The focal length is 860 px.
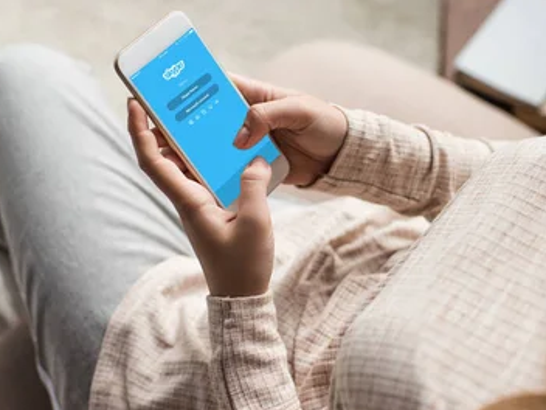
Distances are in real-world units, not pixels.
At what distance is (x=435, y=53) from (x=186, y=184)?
1.00 m

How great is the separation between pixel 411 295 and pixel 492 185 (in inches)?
5.2

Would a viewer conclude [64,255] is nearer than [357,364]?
No

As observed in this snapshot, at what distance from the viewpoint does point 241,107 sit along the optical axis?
79cm

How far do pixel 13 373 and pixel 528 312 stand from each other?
1.81 feet

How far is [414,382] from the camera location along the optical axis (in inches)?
21.0

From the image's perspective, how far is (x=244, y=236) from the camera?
2.22 ft

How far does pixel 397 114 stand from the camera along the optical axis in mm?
992

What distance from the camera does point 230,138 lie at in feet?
2.55

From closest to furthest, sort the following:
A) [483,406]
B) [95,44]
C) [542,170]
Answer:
[483,406]
[542,170]
[95,44]

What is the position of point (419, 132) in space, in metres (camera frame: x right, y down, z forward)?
(0.14, -0.07, 0.81)

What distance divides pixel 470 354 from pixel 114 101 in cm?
103

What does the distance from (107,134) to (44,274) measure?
17 centimetres

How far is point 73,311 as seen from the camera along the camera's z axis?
2.62ft

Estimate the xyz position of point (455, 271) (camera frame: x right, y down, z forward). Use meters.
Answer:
(0.13, 0.05, 0.60)

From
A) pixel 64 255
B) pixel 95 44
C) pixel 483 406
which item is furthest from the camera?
pixel 95 44

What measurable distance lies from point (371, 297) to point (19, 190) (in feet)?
1.27

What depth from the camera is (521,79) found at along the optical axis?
4.17ft

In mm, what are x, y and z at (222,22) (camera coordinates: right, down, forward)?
(-91, -331, 1586)

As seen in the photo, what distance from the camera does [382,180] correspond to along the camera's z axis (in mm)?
799

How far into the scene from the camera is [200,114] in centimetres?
77

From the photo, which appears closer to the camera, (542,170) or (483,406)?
(483,406)

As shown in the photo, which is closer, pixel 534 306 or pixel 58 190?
pixel 534 306
